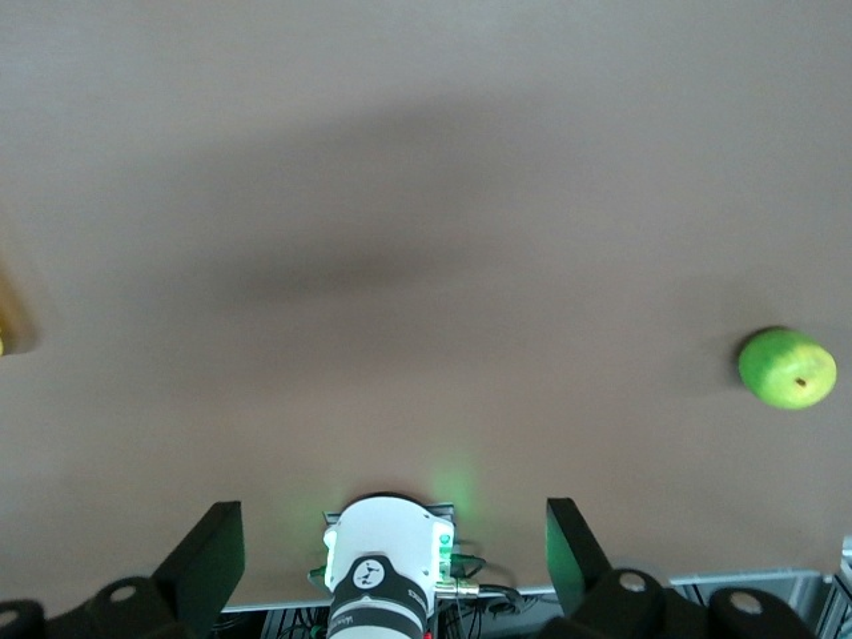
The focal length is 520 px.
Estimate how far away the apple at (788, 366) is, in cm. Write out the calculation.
Actual span ~ 7.8 cm
Edge pixels: (758, 397), (814, 340)
Apparent span = sqrt((814 - 758)**2 + (397 - 340)**2) = 80 px
Depth = focal length * actual span / apparent span = 520 * 7.8 / 80 = 50.7 cm
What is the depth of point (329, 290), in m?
0.561
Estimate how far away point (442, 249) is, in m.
0.533
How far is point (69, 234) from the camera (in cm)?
54.0
